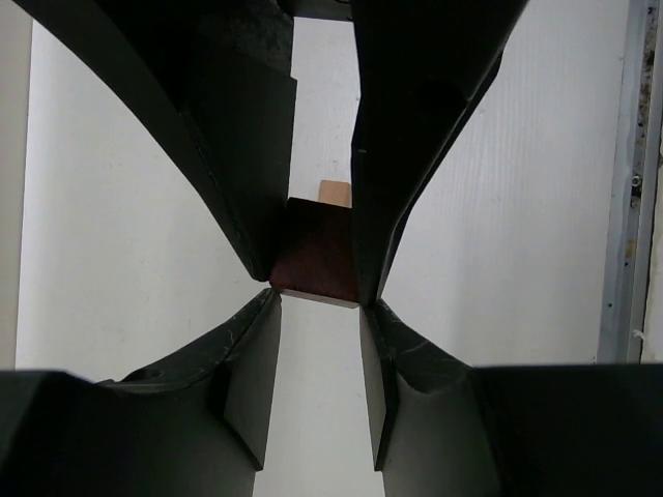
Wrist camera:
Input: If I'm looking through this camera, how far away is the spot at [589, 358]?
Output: Estimated at 0.363 m.
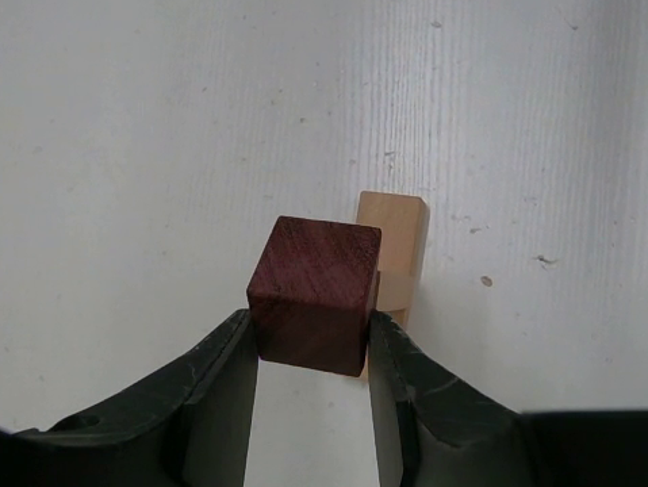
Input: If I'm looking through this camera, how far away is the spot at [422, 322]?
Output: Estimated at 0.254 m.
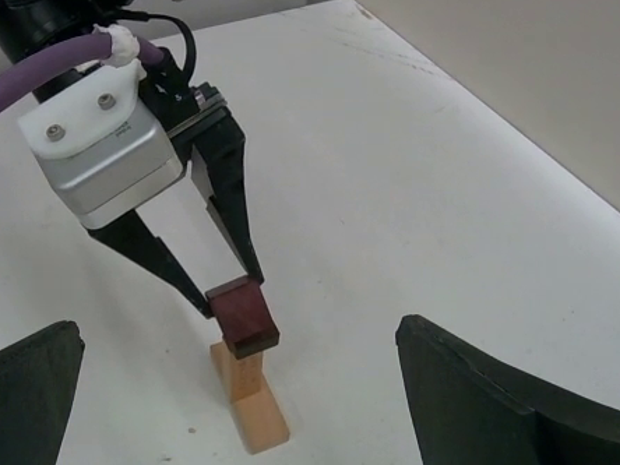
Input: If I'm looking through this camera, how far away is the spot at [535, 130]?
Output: Estimated at 0.656 m.
